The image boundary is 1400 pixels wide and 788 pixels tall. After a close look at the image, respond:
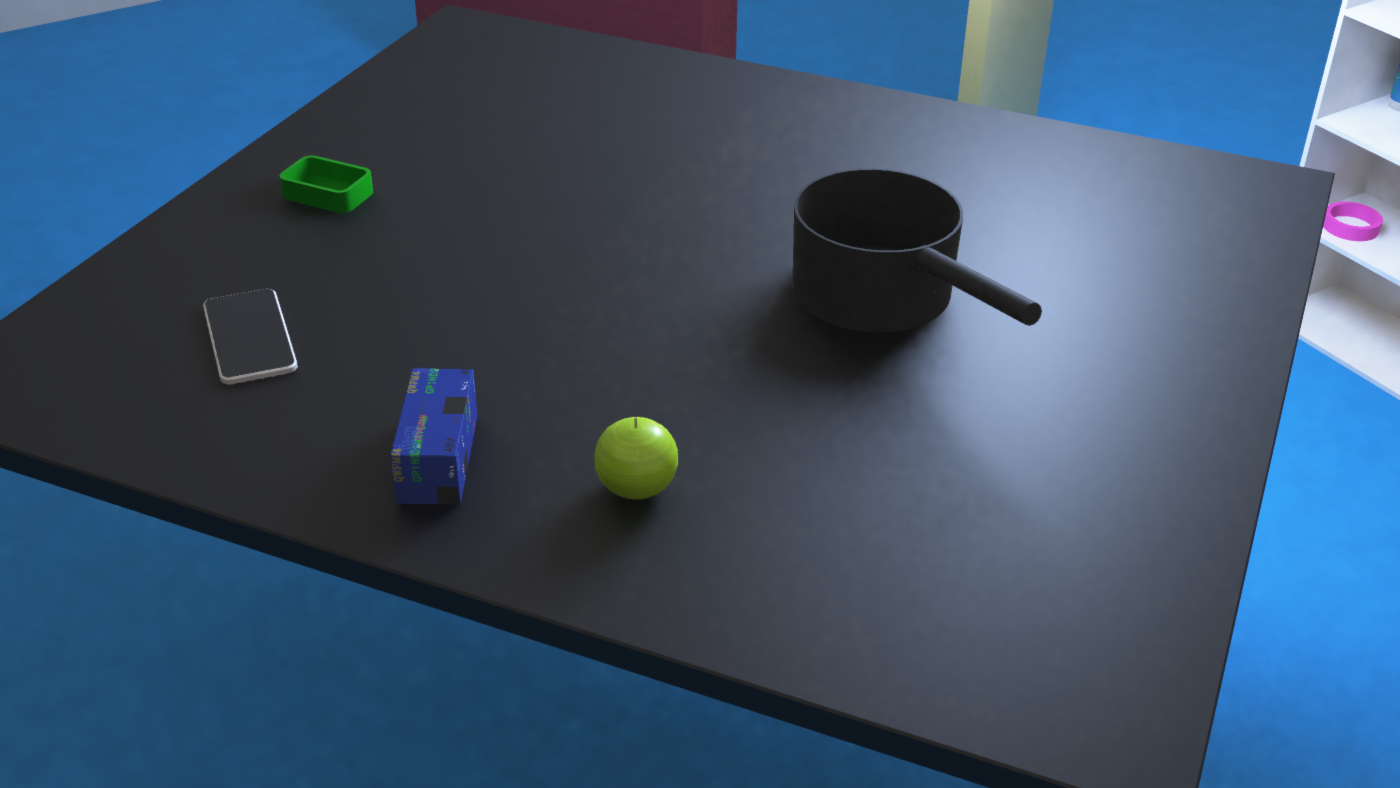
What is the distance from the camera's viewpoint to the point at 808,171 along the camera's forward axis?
188.2 centimetres

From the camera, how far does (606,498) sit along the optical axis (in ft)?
4.587

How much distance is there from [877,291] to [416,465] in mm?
496

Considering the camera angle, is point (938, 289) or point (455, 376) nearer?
point (455, 376)

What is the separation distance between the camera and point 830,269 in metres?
1.587

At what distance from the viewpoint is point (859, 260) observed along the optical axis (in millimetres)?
1564

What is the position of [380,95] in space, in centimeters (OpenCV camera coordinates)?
(-40.3, -37.7, 203.0)

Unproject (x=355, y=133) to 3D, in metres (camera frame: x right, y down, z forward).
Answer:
(-0.417, -0.315, 1.946)

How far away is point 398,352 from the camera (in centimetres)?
157.3

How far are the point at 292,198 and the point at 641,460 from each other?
0.670 meters

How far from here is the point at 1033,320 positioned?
1436mm

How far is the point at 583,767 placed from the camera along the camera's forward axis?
6.652ft

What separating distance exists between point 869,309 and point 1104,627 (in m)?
0.444

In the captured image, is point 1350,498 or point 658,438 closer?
point 658,438

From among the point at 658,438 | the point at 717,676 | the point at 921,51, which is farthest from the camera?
the point at 921,51

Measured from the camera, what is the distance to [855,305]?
1.597 metres

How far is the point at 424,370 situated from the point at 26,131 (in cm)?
233.5

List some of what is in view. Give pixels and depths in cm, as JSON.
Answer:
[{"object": "pot", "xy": [885, 276], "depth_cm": 157.1}, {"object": "tray", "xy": [326, 184], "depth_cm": 183.7}]
